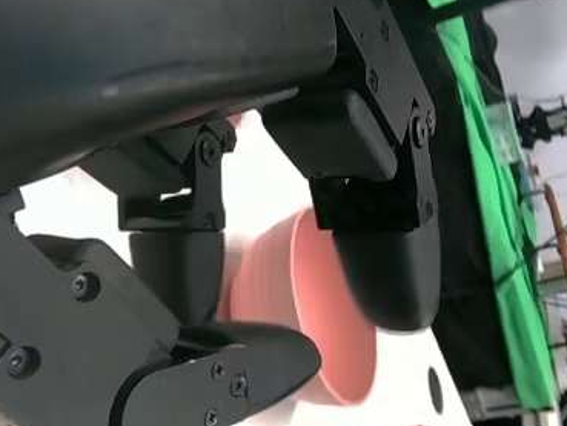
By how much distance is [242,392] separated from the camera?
0.374 ft

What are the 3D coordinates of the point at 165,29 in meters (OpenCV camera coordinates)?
(-0.013, -0.020, 0.068)

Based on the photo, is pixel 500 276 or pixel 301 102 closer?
pixel 301 102

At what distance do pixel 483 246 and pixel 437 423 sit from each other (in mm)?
441

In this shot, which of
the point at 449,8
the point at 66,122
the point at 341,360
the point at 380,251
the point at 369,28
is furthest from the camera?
the point at 449,8

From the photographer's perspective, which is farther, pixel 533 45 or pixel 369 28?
pixel 533 45

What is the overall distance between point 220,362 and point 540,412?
55.69 inches

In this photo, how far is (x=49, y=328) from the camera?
82 millimetres

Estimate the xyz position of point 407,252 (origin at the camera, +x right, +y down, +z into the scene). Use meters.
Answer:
(0.029, 0.009, 0.137)

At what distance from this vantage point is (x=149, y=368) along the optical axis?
96mm

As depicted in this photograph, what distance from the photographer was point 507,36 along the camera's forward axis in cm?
214.7

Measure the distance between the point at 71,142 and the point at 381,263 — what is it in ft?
0.29

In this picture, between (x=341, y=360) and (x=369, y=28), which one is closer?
(x=369, y=28)

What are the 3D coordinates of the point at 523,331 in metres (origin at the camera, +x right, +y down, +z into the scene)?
(0.457, 0.226, 1.117)

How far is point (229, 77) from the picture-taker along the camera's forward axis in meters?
0.08

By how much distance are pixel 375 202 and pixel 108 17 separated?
85mm

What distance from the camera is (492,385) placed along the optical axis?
1186mm

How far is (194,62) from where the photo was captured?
0.07 meters

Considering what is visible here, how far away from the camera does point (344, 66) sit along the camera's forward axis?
0.12 meters

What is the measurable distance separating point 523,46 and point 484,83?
115.3cm

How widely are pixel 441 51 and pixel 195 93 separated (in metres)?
0.94

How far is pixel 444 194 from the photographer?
102.4 cm

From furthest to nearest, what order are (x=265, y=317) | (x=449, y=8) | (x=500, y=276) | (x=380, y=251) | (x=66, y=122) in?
(x=500, y=276) → (x=449, y=8) → (x=265, y=317) → (x=380, y=251) → (x=66, y=122)
